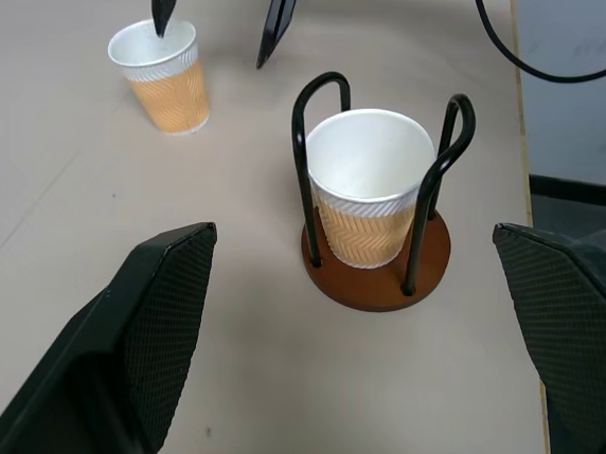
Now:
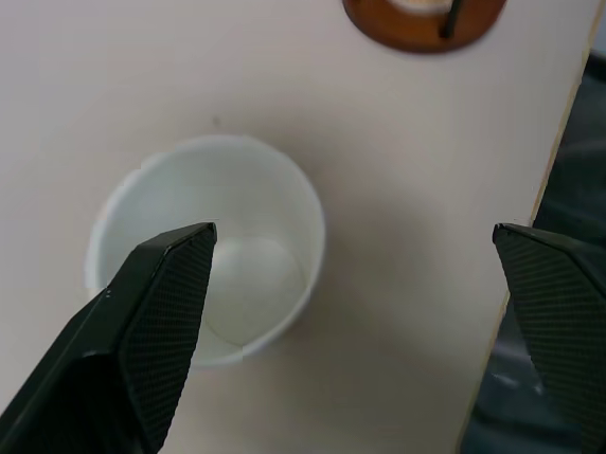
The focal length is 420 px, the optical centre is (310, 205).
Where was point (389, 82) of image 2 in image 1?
[358, 350]
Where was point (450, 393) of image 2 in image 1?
out of view
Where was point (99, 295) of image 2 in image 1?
on the gripper
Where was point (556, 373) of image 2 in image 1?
on the gripper
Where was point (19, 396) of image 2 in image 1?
on the gripper
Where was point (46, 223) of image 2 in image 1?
out of view
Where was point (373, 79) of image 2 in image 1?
[343, 351]
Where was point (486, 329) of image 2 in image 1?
out of view
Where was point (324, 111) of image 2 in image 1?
[304, 399]
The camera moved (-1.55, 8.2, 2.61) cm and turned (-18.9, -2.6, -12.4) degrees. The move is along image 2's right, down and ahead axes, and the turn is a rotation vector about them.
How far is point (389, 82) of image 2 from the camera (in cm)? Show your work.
In image 1: (358, 350)
Lens distortion: small
With the camera's turn undone = (358, 350) rotated by (18.9, 2.6, 12.4) degrees = (358, 216)
Shift in y = 216 − 82 = 134 px
Pixels from centre = 216 − 205 = 11 px
Depth = (focal length × move down − pixels from centre × move ahead) ÷ shift = (420 × 8.2 − 11 × 2.61) ÷ 134 = (3444 − 28.71) ÷ 134 = 3415.29 ÷ 134 = 25.5 cm
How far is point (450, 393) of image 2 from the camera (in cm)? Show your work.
In image 1: out of view, so can't triangulate
Depth by eye ≈ 19.3 cm
